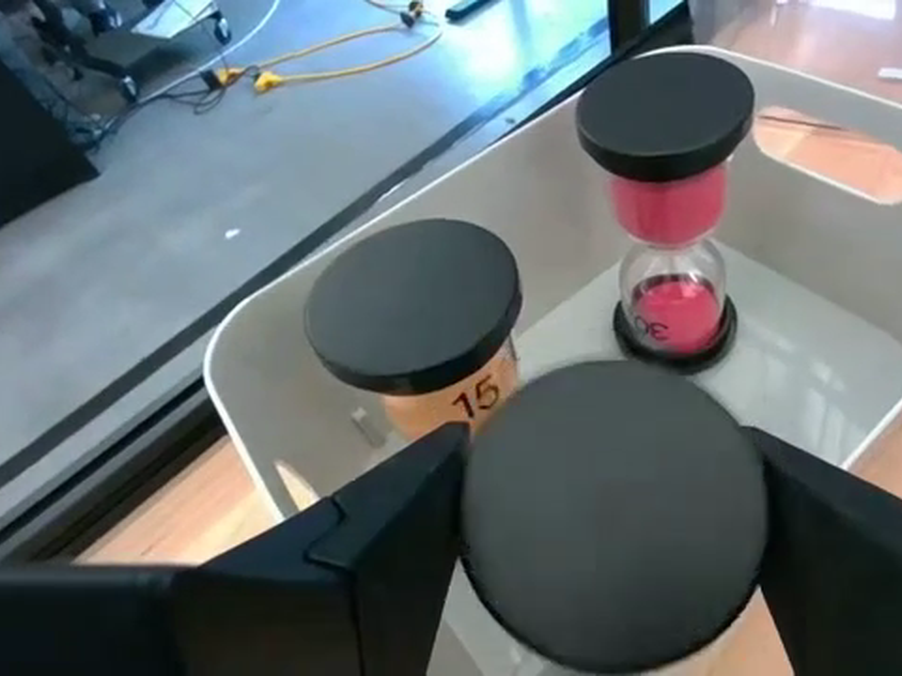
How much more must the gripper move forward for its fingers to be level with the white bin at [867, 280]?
Approx. 117 mm.
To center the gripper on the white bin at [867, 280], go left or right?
Easy: right.
